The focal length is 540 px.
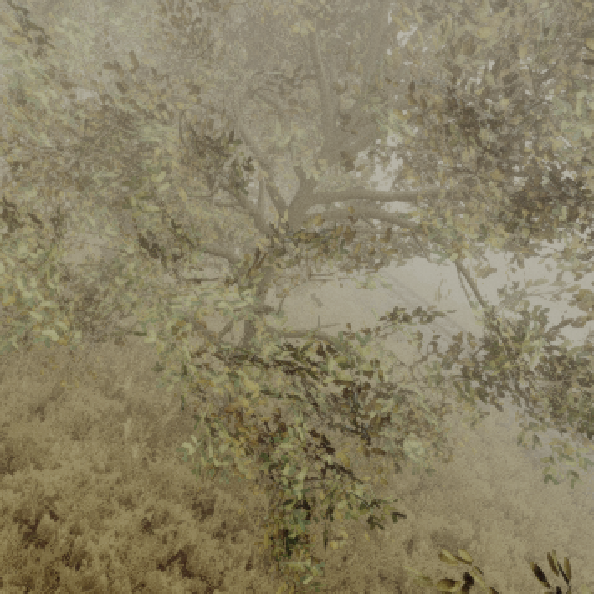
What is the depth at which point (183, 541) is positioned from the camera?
21.2ft

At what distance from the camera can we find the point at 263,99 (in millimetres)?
8097

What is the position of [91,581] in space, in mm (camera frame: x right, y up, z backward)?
(-2269, -3133, -5717)

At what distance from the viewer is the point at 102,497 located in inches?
250

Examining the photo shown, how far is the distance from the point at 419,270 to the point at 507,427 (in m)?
23.8

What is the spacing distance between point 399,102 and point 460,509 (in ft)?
22.7

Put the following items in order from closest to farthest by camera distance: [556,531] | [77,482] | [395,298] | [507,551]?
[77,482], [507,551], [556,531], [395,298]

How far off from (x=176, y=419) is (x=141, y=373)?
1.41 meters

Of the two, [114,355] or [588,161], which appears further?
[114,355]

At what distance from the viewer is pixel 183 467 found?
23.8ft

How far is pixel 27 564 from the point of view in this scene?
512cm

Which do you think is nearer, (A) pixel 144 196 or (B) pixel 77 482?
(A) pixel 144 196

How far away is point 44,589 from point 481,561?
6482 millimetres

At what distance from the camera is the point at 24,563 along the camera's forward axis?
18.4 feet

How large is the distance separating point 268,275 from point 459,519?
543 cm

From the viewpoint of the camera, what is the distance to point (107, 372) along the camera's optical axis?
908 cm

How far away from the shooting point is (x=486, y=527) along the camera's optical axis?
9714 mm

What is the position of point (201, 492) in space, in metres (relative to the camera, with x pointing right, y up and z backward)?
(-1.35, -2.76, -7.39)

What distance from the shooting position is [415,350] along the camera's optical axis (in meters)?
17.8

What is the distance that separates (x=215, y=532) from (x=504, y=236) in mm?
5368

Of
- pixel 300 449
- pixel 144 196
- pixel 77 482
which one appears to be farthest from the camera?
pixel 77 482

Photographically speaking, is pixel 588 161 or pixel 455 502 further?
pixel 455 502

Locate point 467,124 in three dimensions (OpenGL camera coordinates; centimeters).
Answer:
(154, 155, -497)
